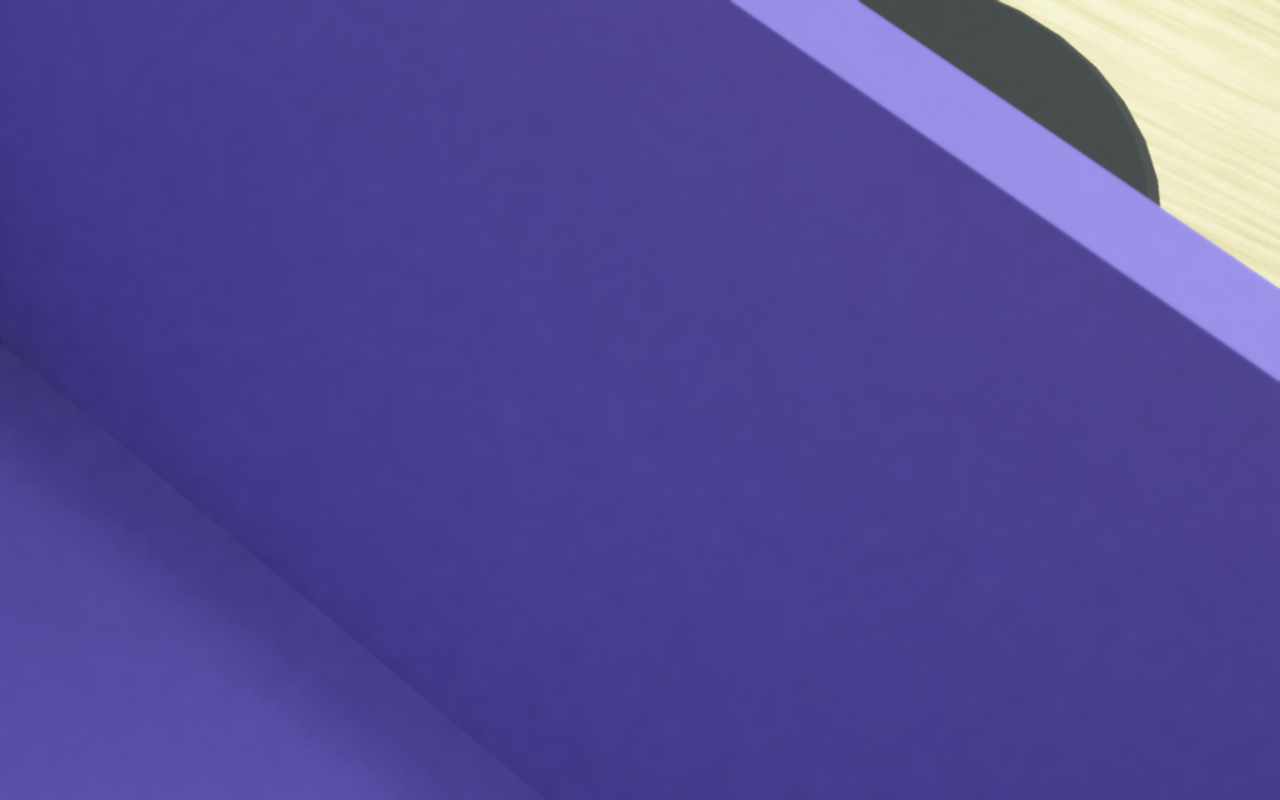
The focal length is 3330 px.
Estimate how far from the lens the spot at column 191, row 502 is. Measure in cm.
Approximately 55.4 cm
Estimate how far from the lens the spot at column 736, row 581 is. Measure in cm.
Approximately 42.0 cm
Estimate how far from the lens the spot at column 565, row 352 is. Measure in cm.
Approximately 41.2 cm
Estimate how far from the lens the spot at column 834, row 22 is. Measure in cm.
Approximately 33.0 cm
